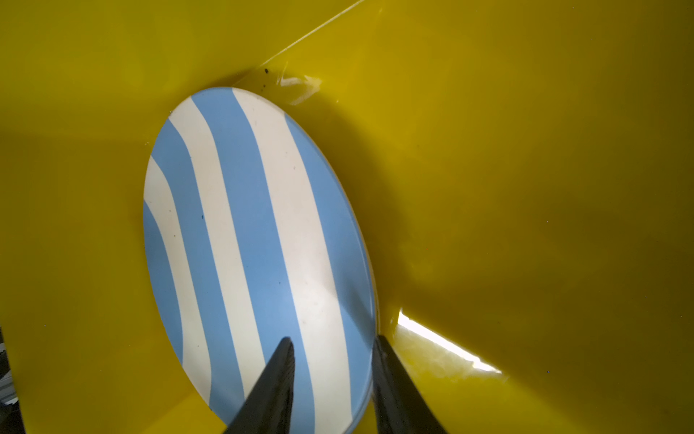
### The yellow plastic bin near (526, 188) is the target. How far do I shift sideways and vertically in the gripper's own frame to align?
Move 6.5 centimetres to the right and 5.8 centimetres up.

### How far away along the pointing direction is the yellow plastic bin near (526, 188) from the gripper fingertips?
Roughly 1.2 centimetres ahead of the tips.

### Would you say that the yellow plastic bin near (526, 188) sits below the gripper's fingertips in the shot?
No.

